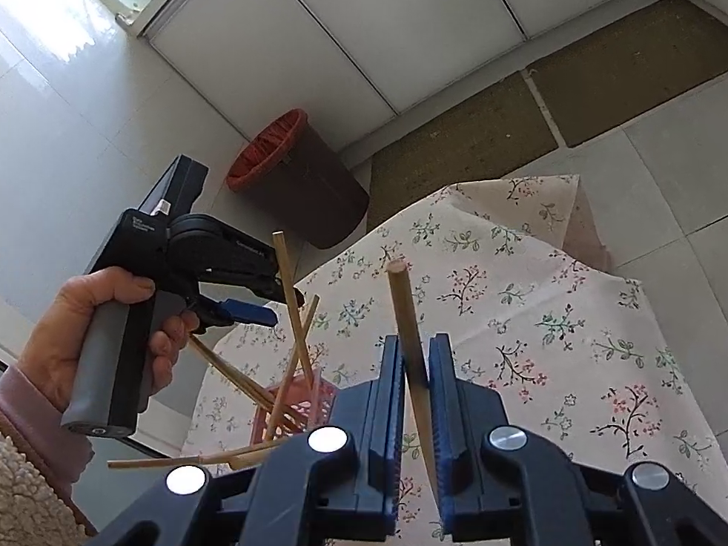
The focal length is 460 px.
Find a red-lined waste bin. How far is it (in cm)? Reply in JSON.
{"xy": [289, 172], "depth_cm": 100.1}
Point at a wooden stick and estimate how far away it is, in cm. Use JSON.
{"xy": [417, 379], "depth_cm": 11.8}
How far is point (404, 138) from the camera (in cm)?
128.0
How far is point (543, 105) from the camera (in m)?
1.001
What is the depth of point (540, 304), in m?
0.381
